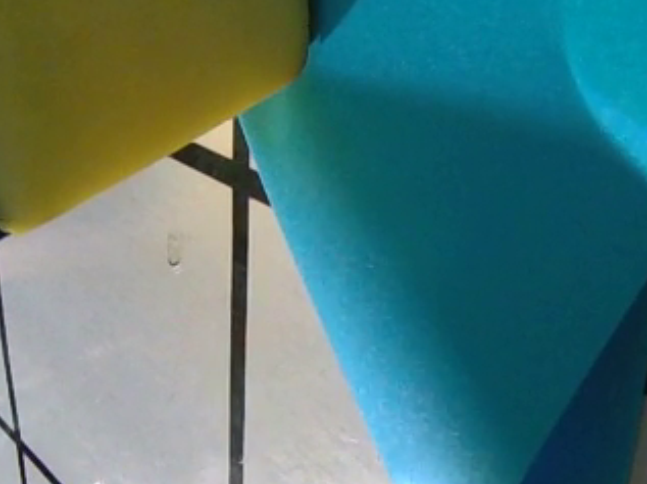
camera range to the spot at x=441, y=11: 81mm
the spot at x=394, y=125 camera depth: 88mm
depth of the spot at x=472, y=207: 81mm
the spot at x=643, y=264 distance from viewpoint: 67mm
